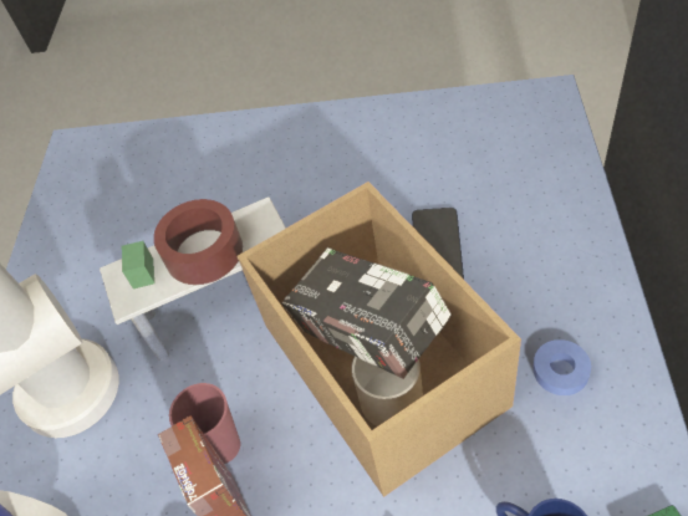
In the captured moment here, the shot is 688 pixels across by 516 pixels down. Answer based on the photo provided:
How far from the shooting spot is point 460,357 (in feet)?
3.199

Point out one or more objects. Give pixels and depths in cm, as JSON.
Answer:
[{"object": "box", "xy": [207, 483], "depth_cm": 73.9}, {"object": "cup", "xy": [207, 417], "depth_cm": 92.9}]

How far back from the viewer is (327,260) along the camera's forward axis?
3.047ft

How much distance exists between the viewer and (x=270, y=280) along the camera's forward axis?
969 millimetres

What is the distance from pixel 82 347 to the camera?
3.361ft

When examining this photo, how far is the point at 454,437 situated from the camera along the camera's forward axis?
2.889ft

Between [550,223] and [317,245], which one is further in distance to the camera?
[550,223]

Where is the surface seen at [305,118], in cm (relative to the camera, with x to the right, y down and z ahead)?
(-6.9, -25.1, 130.1)

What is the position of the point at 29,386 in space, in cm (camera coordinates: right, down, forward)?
(-39.9, 16.2, 92.2)

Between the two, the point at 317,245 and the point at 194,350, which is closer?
the point at 317,245

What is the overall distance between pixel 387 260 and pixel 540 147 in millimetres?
351

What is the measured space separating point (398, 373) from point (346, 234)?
247 millimetres

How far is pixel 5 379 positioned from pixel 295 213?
0.497 m

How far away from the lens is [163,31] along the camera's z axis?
2.696 m

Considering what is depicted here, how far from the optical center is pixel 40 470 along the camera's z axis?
0.959m

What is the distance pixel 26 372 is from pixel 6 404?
19.0cm

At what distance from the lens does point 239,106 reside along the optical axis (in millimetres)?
2385
